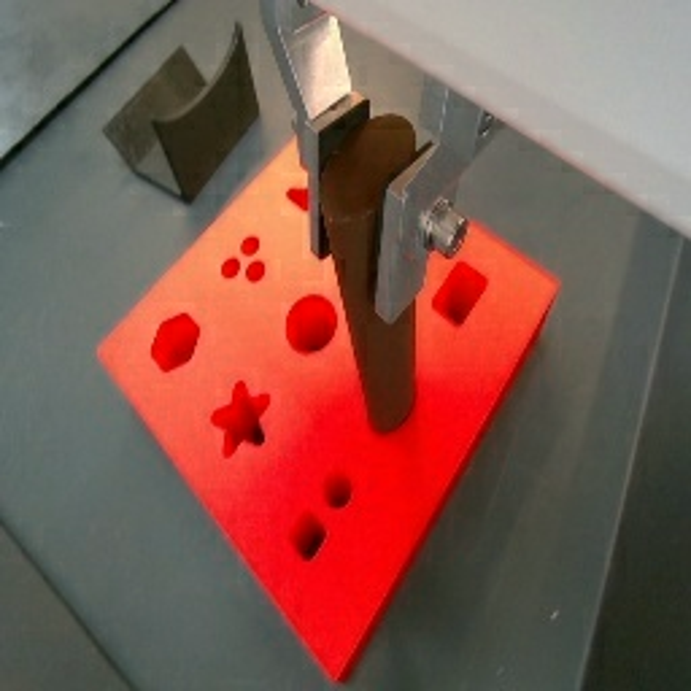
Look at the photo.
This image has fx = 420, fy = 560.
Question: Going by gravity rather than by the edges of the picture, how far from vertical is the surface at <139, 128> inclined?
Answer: 30 degrees

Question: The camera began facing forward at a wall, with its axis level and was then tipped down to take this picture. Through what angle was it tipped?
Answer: 58 degrees

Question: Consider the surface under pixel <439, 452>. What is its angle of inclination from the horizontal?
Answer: 0 degrees

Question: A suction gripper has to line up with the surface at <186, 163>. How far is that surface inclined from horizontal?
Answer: 89 degrees

